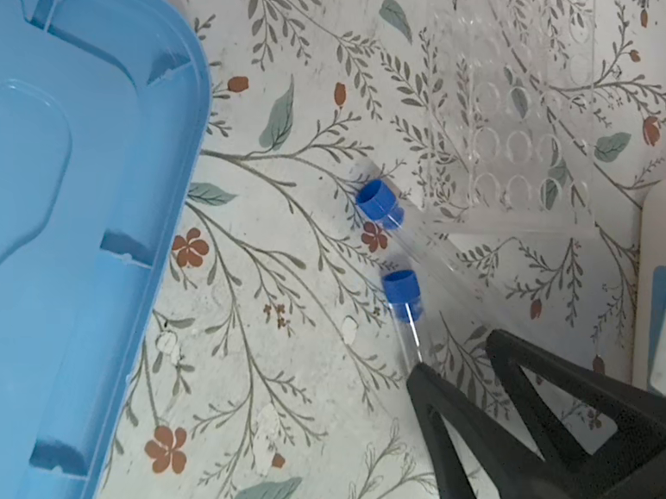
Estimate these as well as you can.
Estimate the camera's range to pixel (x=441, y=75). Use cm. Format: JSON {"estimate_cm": 29.3}
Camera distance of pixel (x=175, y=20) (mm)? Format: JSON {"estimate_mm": 208}
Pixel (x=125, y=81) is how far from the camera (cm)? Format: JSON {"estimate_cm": 20.9}
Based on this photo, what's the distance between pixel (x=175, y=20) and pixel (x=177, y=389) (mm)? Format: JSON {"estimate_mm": 138}
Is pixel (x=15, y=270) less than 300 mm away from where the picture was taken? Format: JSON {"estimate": true}
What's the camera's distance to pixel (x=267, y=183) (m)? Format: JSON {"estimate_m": 0.249}
